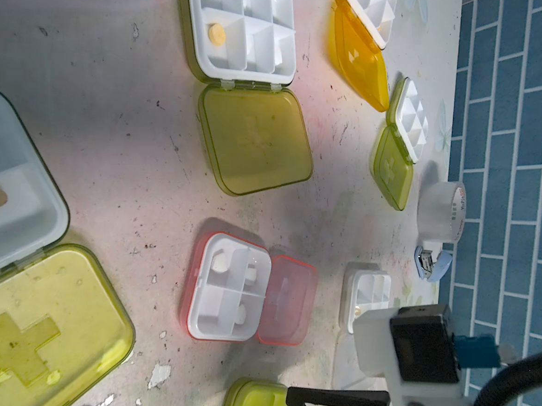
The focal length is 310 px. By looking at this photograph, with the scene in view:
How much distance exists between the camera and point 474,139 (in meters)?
0.656

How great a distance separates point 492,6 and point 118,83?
74.2 centimetres

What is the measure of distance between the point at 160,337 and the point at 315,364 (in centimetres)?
19.3

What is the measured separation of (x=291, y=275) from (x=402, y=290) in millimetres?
278

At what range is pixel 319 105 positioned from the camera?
1.020 ft

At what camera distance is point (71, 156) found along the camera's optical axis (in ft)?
0.509

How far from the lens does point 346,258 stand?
1.179ft

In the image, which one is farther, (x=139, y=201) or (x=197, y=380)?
(x=197, y=380)

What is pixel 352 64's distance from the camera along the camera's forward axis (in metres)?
0.331

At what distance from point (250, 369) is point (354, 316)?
153 millimetres

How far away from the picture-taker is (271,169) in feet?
0.839

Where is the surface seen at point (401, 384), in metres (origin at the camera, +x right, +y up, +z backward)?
(0.064, -0.084, -0.152)

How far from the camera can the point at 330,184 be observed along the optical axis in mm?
329

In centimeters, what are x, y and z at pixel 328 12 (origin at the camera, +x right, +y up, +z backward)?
(5.3, 16.7, -31.7)

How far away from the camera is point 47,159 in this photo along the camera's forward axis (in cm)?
14.8

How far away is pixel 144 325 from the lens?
184 mm

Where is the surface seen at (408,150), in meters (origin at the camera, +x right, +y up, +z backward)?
(0.184, 0.063, -0.444)

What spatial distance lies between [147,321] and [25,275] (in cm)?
7.2

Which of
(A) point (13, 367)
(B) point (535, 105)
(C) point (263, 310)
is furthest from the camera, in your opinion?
(B) point (535, 105)

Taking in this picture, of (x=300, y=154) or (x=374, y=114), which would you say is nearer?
(x=300, y=154)

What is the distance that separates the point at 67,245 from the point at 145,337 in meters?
0.072

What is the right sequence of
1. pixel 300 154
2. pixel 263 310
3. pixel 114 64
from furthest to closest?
pixel 300 154 > pixel 263 310 > pixel 114 64

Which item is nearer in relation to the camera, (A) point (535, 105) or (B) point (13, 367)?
(B) point (13, 367)
